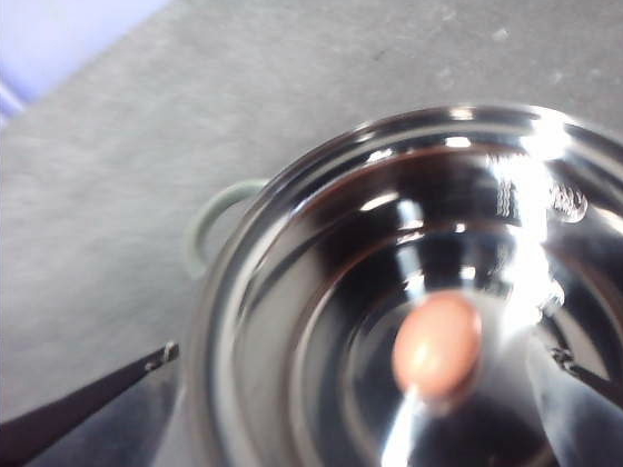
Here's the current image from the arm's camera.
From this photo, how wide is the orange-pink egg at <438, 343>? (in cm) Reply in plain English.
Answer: To grasp the orange-pink egg at <438, 343>, the gripper must open about 4.5 centimeters.
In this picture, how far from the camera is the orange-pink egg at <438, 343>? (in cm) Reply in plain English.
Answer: The orange-pink egg at <438, 343> appears at a camera distance of 25.6 centimeters.
